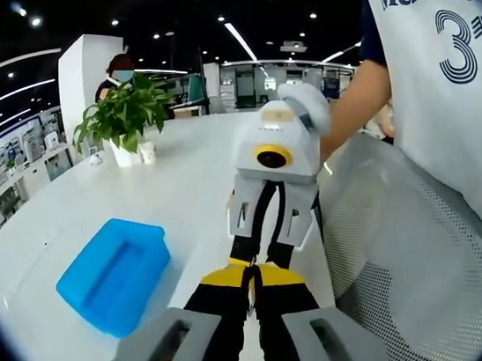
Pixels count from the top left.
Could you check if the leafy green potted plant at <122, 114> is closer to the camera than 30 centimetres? no
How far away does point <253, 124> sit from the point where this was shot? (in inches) 5.2 inches
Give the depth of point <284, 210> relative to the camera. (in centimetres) 16.8 centimetres
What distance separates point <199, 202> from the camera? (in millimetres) 384 millimetres
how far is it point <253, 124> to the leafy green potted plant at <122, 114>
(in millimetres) 515 millimetres
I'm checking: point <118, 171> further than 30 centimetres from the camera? yes
